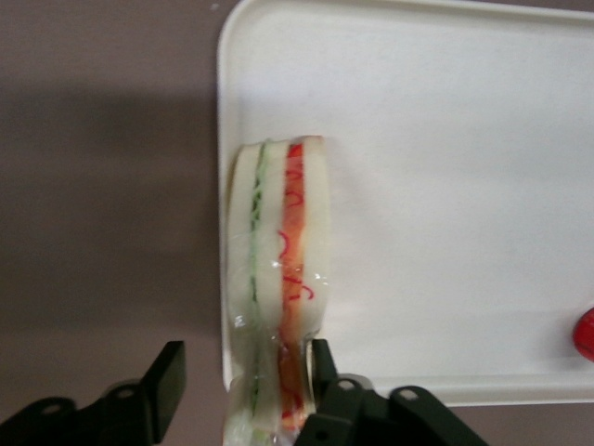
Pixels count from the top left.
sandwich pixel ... column 278, row 269
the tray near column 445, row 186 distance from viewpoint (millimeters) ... 226
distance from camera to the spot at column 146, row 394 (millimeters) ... 113
